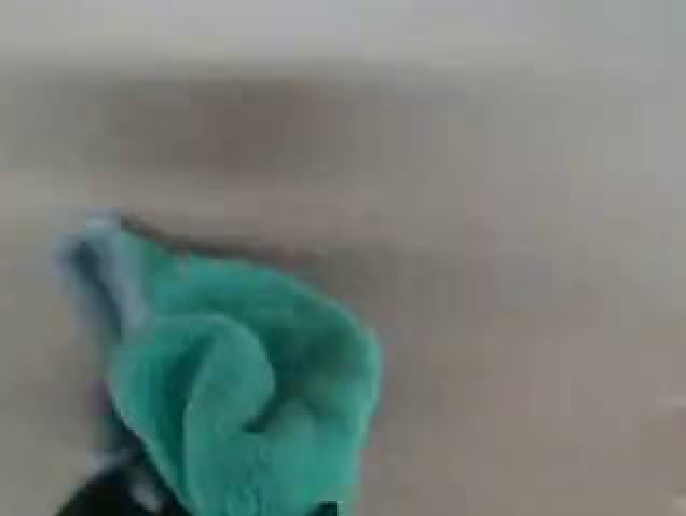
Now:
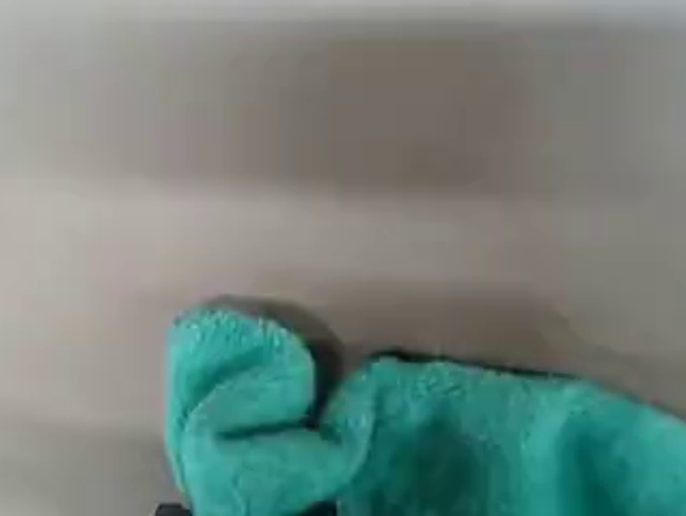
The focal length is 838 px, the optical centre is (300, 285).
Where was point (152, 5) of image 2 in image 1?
[148, 102]
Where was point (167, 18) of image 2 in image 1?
[158, 110]
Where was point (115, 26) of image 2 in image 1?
[123, 115]
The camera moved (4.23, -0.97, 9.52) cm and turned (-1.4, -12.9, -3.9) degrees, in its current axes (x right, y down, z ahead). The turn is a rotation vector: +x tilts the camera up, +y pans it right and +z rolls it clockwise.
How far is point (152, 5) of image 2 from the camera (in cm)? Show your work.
Match in image 1: (148, 102)
Lens distortion: small
With the camera's turn undone = (148, 102) rotated by (1.4, 12.9, 3.9) degrees = (351, 80)
Shift in x = 351 − 152 = 199 px
Pixels from centre = 351 − 300 = 51 px
Depth = (focal length × move right − pixels from centre × move ahead) ÷ shift = (838 × 4.23 − 51 × 9.52) ÷ 199 = (3544.74 − 485.52) ÷ 199 = 3059.22 ÷ 199 = 15.4 cm
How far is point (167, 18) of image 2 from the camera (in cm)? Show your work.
Match in image 1: (158, 110)
Lens distortion: small
With the camera's turn undone = (158, 110) rotated by (1.4, 12.9, 3.9) degrees = (361, 88)
Shift in x = 361 − 167 = 194 px
Pixels from centre = 361 − 300 = 61 px
Depth = (focal length × move right − pixels from centre × move ahead) ÷ shift = (838 × 4.23 − 61 × 9.52) ÷ 194 = (3544.74 − 580.72) ÷ 194 = 2964.02 ÷ 194 = 15.3 cm
